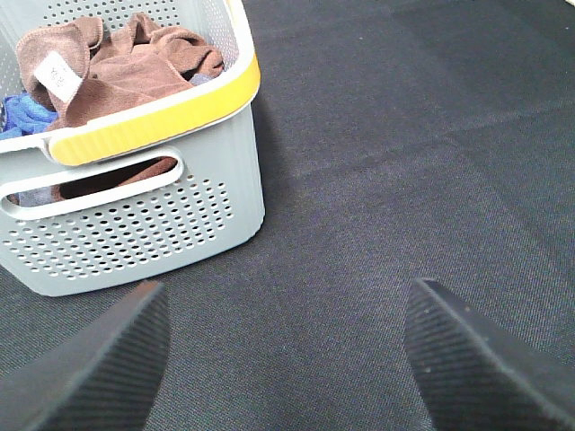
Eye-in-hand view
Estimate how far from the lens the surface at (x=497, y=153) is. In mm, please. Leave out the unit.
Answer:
484
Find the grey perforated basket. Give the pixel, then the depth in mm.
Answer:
(x=135, y=224), 351mm
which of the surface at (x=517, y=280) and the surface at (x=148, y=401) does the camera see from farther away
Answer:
surface at (x=517, y=280)
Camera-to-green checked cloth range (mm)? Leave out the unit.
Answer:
not in this picture
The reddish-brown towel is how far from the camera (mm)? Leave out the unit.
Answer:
507
